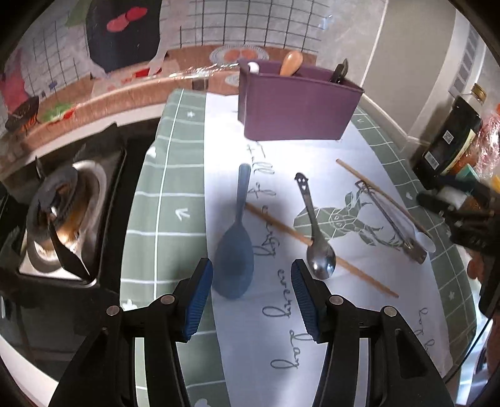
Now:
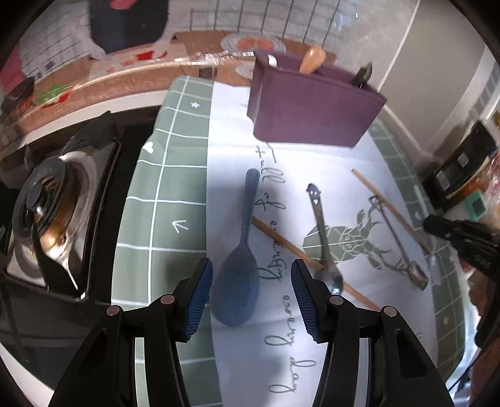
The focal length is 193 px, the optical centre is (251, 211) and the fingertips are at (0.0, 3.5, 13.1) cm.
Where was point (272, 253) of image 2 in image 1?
[265, 232]
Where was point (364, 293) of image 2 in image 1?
[358, 266]
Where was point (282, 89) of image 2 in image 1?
[265, 92]
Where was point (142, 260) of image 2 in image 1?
[149, 245]
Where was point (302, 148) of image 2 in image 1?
[289, 143]
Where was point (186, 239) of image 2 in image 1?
[188, 225]
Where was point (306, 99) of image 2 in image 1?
[286, 98]
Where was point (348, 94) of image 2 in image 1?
[327, 90]
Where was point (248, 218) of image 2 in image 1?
[242, 205]
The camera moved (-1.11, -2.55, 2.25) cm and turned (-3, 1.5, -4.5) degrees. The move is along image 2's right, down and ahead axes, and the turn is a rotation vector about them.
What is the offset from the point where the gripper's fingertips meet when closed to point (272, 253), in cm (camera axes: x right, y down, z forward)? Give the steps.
In image 1: (265, 232)
Lens distortion: small
With the camera's turn undone = (265, 232) rotated by (3, -1.5, 4.5) degrees = (259, 223)
Disparity in y = 223 - 253 = -30 px
Pixels from centre = 223 - 211 = 12 px
Depth = (focal length * move down - pixels from centre * move ahead) / disparity = (193 * (-2.55) - 12 * 2.25) / (-30) = (-492.15 - 27) / (-30) = -519.15 / (-30) = 17.3 cm
Right of the camera = (x - centre x) * depth / focal length = (272 - 251) * 17.3 / 193 = 1.9 cm
Down from the camera = (y - centre y) * depth / focal length = (253 - 211) * 17.3 / 193 = 3.8 cm
Offset = (right, down, depth) - fingertips = (1.9, 3.8, 17.3) - (0.0, 3.5, 13.1) = (1.9, 0.3, 4.2) cm
Would the fingertips close on that exact spot? no
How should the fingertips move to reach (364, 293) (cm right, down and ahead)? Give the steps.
In image 1: (358, 266)
Lens distortion: too large to triangulate
Depth ~ 16.1 cm
Right of the camera ~ 11.8 cm
Down from the camera ~ 8.5 cm
Offset = (right, down, depth) - fingertips = (11.8, 8.5, 16.1) - (0.0, 3.5, 13.1) = (11.8, 5.0, 3.0) cm
Would the fingertips close on that exact spot? no
